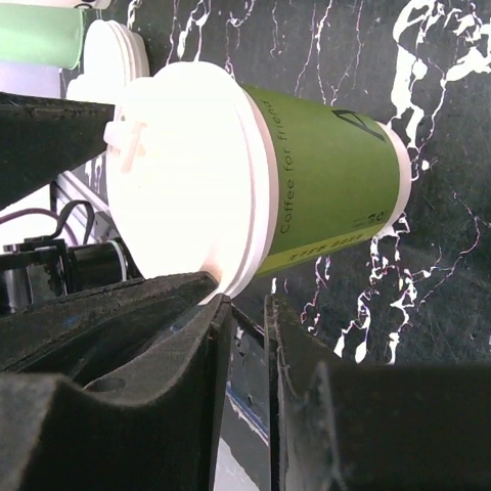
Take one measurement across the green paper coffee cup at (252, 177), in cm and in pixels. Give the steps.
True size ≈ 7.3 cm
Edges: (218, 281), (280, 94)
Size in the image = √((280 − 218)² + (281 − 94)²) = 197 px
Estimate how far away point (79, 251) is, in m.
0.468
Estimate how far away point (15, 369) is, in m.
0.103
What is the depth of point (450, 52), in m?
0.190
